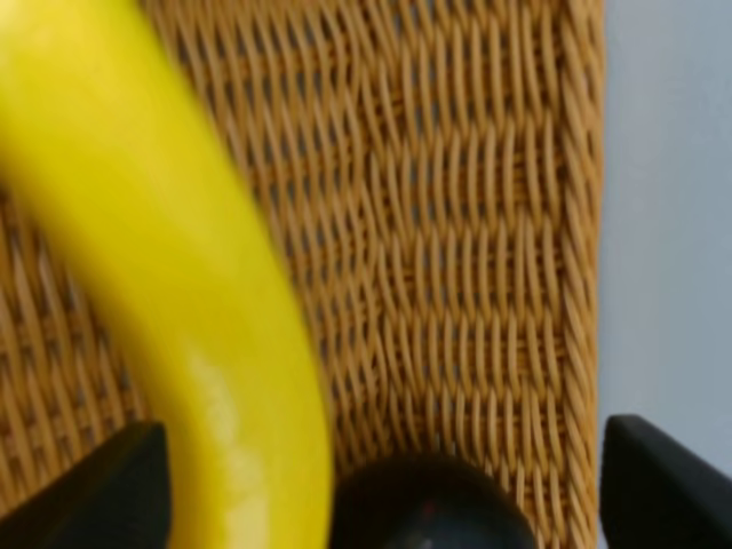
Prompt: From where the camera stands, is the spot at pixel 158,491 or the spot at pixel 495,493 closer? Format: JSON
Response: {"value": "spot at pixel 158,491"}

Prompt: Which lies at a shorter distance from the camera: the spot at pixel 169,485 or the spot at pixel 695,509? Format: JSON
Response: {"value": "spot at pixel 695,509"}

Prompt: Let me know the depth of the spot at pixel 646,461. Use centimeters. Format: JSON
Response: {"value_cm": 10}

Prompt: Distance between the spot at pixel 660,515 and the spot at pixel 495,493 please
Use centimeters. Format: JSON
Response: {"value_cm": 10}

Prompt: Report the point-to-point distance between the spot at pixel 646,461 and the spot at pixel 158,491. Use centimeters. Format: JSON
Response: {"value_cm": 8}

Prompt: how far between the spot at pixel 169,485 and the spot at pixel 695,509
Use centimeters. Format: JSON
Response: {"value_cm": 8}

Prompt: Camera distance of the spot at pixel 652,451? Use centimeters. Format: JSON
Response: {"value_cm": 10}

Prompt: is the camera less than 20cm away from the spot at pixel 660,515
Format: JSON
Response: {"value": true}

